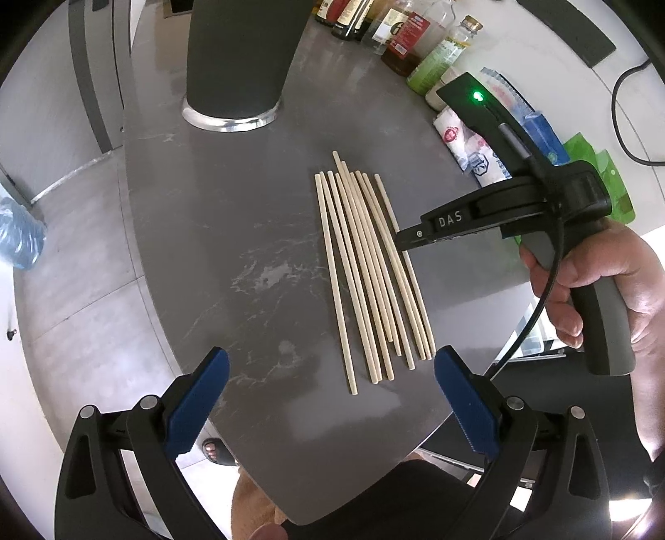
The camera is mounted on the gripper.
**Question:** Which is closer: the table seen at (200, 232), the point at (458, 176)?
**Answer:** The table seen at (200, 232).

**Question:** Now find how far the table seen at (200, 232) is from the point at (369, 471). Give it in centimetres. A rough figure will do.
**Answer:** Approx. 24 cm.

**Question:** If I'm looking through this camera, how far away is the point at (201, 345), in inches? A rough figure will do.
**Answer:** Approx. 6 in.

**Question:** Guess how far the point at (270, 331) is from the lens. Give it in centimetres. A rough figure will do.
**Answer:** Approx. 18 cm.

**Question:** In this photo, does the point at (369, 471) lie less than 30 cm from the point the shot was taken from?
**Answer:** Yes.

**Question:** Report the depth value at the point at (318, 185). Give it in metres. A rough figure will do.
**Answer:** Approx. 0.23 m.

